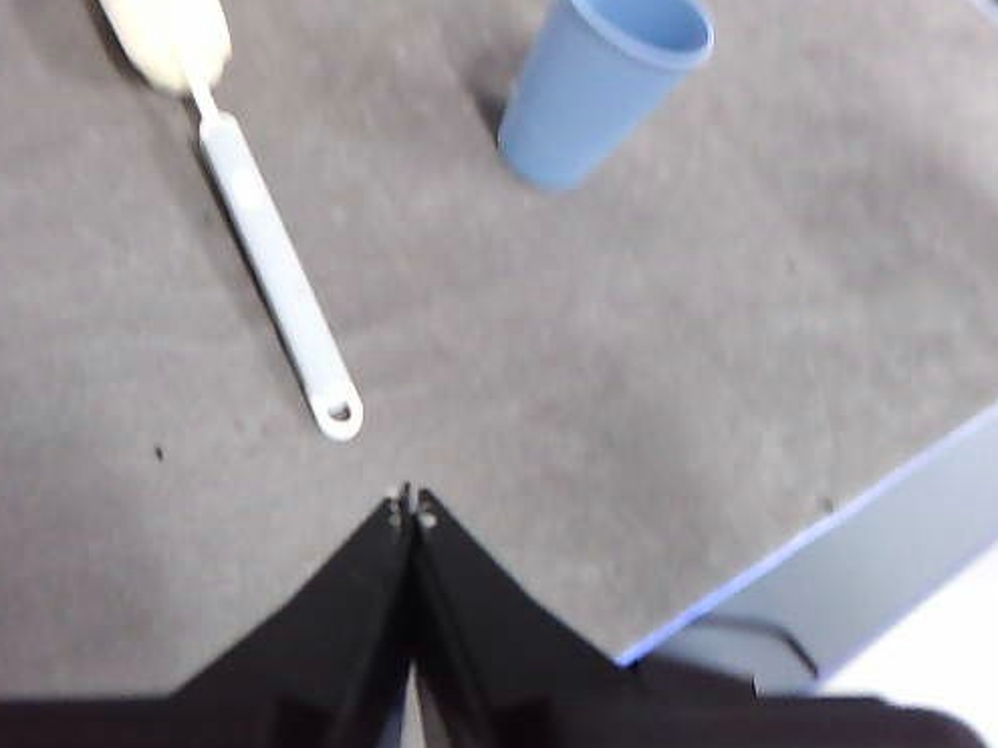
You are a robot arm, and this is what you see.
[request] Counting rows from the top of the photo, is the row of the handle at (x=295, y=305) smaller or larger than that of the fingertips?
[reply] smaller
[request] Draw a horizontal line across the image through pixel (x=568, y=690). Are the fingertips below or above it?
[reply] above
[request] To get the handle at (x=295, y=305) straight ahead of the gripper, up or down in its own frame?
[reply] down
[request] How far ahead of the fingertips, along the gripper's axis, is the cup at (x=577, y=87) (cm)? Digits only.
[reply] 37.2
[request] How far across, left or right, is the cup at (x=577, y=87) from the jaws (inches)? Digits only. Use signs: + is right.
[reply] 3.3
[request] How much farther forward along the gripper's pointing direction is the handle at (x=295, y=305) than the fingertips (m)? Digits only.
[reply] 0.265
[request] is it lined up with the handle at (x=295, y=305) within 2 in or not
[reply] no
